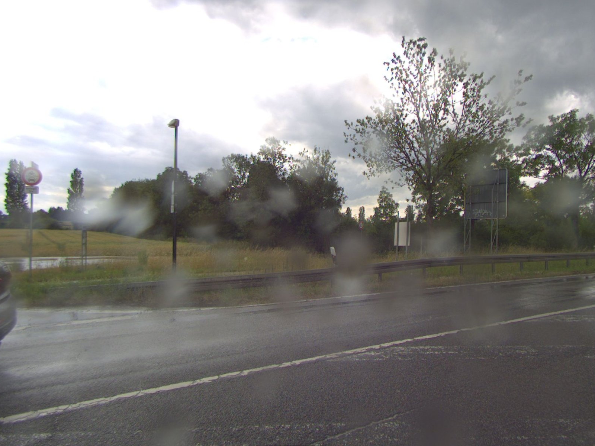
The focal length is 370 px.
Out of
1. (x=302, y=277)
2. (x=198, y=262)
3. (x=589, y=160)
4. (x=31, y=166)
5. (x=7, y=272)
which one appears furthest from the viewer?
(x=589, y=160)

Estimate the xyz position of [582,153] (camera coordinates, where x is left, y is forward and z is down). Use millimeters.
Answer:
(-21507, 27614, -5062)

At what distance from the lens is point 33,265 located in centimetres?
347

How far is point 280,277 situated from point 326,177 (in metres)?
29.2

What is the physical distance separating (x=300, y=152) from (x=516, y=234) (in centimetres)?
3559

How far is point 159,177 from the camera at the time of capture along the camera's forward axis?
59461 millimetres

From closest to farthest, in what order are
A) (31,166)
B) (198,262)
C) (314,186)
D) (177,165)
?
1. (31,166)
2. (198,262)
3. (314,186)
4. (177,165)

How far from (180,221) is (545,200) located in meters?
51.1

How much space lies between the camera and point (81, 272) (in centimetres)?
360

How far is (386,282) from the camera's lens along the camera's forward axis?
10.2 m

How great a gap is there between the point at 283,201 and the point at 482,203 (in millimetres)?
17830

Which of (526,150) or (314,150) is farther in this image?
(314,150)

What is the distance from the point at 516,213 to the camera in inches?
2159

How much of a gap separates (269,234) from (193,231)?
23465mm

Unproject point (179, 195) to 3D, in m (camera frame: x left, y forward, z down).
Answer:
(18.62, 57.56, -4.15)

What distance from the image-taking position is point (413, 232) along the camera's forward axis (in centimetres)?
3889

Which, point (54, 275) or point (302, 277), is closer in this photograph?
point (54, 275)

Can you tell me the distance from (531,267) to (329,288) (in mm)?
12130

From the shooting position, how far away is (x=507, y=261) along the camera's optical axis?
17.4m

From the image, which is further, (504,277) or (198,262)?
(198,262)

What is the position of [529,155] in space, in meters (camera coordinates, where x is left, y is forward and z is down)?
(-18.28, 28.85, -5.08)

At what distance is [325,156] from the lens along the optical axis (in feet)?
123

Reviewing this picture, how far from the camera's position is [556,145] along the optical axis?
26.6m
